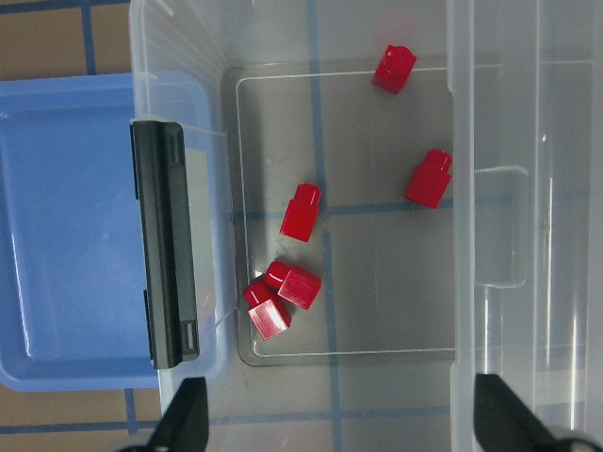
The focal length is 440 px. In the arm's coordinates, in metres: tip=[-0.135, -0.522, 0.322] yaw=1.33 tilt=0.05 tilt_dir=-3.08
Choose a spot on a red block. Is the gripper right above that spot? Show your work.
Red block: pixel (298, 286)
Going straight down, the gripper lands at: (322, 261)
Error right in the image ~ -0.026 m
Error up in the image ~ -0.021 m
Image right, in the arm's axes = (cos(yaw), sin(yaw)) = (cos(1.33), sin(1.33)) = (0.238, 0.971)
Image up, in the arm's axes = (-sin(yaw), cos(yaw)) = (-0.971, 0.238)
Move = error right * image right + error up * image up = -0.026 * (0.238, 0.971) + (-0.021) * (-0.971, 0.238) = (0.014, -0.030) m
Goal = tip + move = (-0.135, -0.522) + (0.014, -0.030) = (-0.121, -0.552) m
Distance to move = sqrt(0.014**2 + (-0.030)**2) = 0.033 m
Lined up (within 0.02 m)? 0.033 >= 0.02, so no
